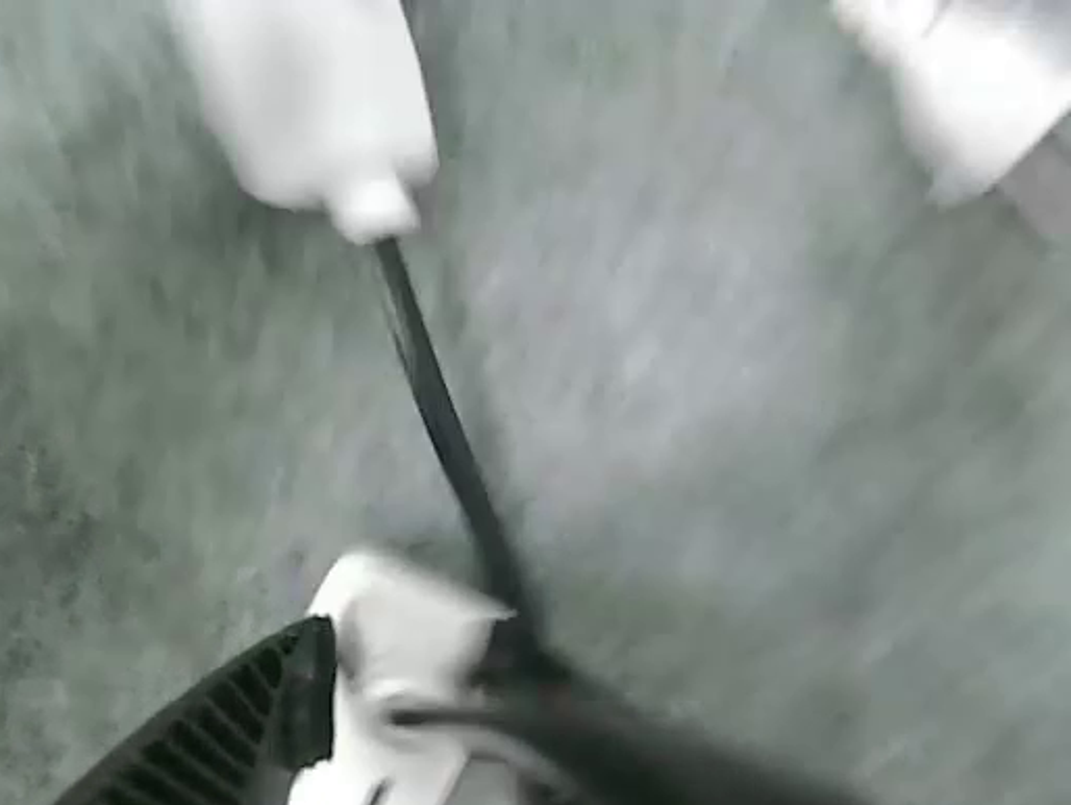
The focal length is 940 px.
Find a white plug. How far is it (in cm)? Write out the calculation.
Position in the image: (313, 94)
Endpoints: (217, 136), (421, 78)
Size in pixels = sqrt((421 - 217)^2 + (136 - 78)^2) = 212 px
Actual size ≈ 3.3 cm
Depth = focal length * actual size / size in pixels = 940 * 3.3 / 212 = 14.6 cm
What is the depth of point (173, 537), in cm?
15.2
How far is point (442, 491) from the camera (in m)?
0.15
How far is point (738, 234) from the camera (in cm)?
15.2
